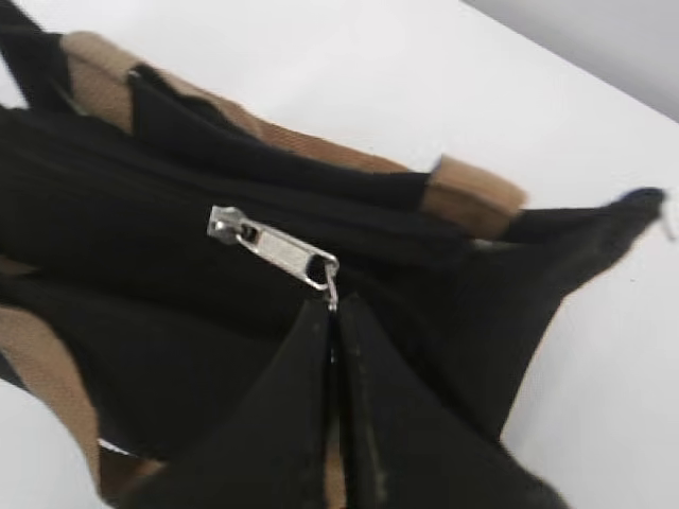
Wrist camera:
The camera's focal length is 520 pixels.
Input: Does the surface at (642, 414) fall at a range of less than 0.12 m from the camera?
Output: No.
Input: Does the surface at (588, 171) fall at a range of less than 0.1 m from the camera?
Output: No.
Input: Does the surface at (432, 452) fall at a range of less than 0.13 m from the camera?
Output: Yes.
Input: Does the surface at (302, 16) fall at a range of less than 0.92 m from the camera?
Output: Yes.
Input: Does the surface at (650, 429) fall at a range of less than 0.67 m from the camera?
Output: Yes.
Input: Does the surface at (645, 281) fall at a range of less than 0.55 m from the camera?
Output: Yes.
